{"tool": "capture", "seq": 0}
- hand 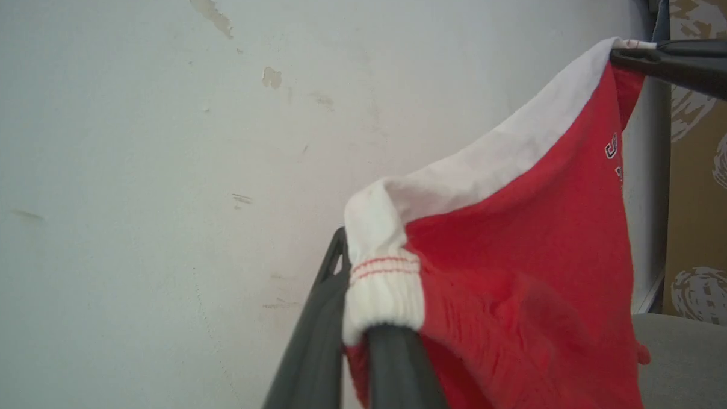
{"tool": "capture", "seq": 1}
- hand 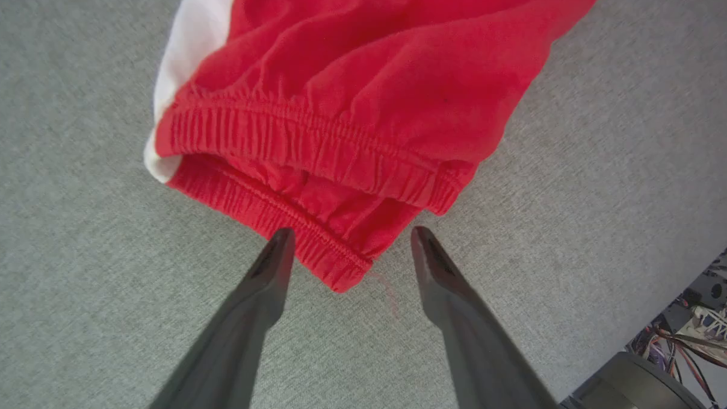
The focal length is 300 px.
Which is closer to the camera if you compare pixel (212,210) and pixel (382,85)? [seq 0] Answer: Pixel (212,210)
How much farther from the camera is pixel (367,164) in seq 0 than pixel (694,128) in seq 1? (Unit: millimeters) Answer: 167 millimetres
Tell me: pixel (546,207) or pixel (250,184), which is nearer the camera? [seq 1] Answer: Pixel (250,184)
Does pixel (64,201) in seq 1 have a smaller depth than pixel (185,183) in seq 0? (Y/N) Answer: Y
